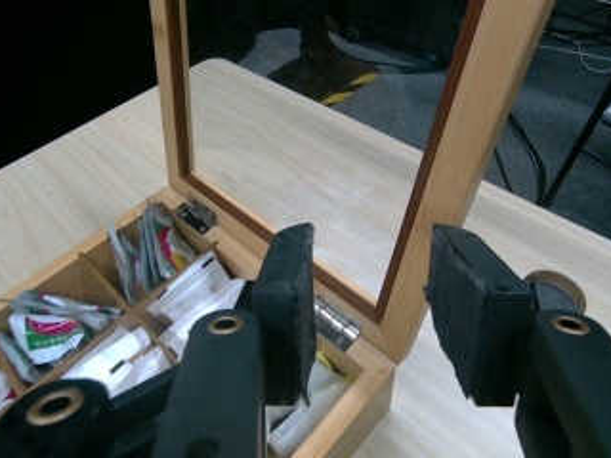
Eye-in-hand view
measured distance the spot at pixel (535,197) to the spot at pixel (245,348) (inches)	52.4
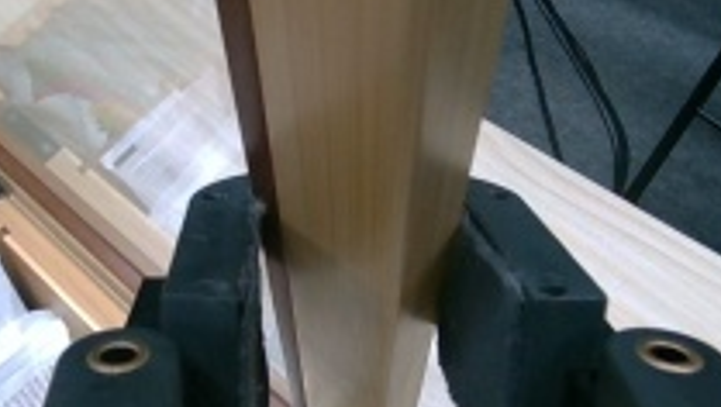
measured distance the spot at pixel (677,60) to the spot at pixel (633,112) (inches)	8.0
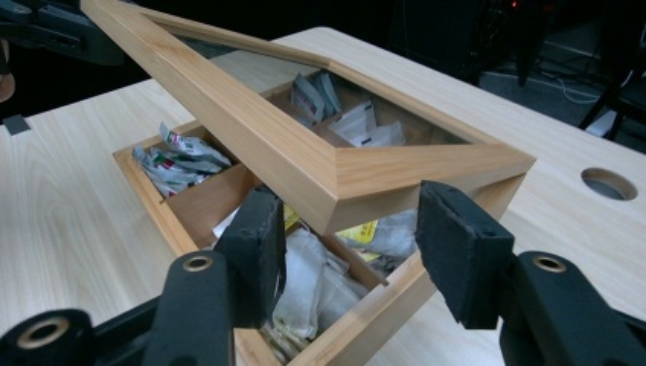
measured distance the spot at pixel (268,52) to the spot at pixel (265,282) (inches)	10.7
